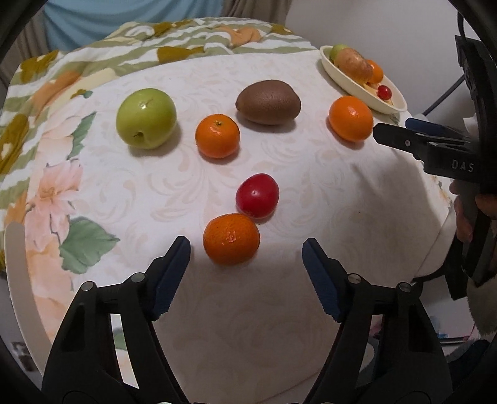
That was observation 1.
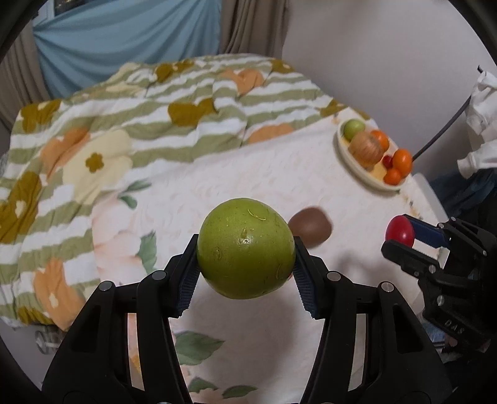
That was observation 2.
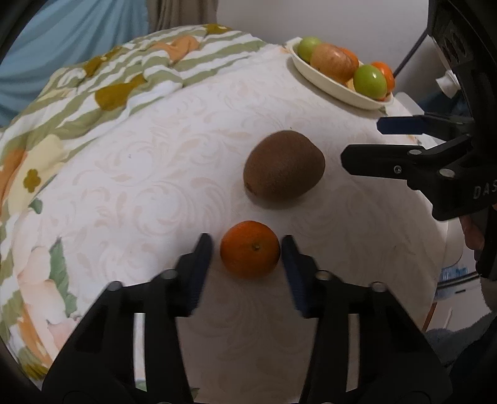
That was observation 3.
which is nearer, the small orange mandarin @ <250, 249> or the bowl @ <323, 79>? small orange mandarin
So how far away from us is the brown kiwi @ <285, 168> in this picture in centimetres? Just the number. 12.4
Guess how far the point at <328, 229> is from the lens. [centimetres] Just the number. 14.5
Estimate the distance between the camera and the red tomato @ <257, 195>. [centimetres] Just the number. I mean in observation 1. 12.8
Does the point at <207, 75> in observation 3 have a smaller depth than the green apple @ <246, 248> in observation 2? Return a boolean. false
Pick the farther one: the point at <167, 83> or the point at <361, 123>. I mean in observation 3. point at <167, 83>
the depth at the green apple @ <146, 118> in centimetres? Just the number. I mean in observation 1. 12.3
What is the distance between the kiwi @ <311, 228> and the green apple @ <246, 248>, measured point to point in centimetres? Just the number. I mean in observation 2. 16.8
